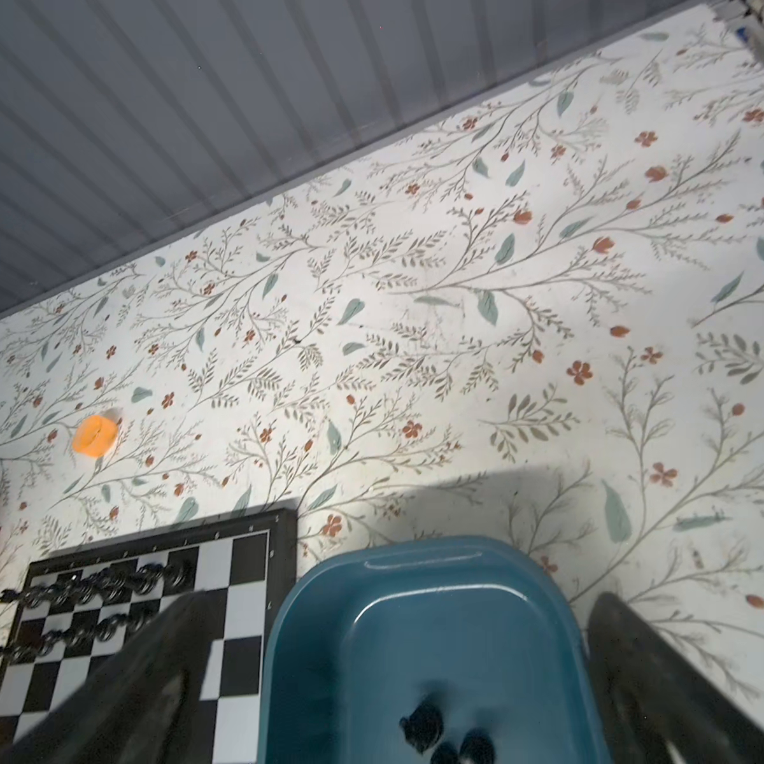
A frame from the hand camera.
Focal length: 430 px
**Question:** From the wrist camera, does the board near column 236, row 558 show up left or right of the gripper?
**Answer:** left

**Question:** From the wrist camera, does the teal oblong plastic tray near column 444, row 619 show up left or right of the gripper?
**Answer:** right

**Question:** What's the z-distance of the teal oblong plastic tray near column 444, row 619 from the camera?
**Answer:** 0.264 m

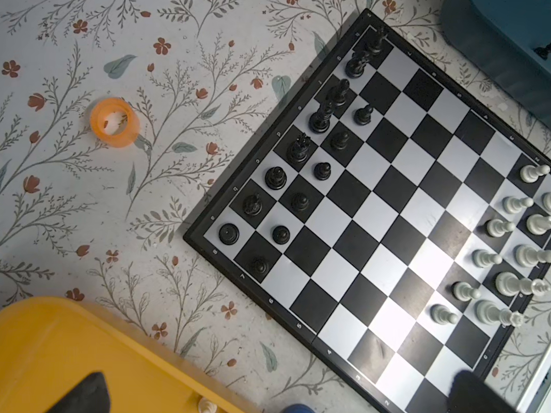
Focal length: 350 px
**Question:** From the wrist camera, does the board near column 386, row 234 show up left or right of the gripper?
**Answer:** right

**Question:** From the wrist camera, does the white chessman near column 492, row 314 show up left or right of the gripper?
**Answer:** right

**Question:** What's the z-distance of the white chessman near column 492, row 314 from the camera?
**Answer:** 0.306 m

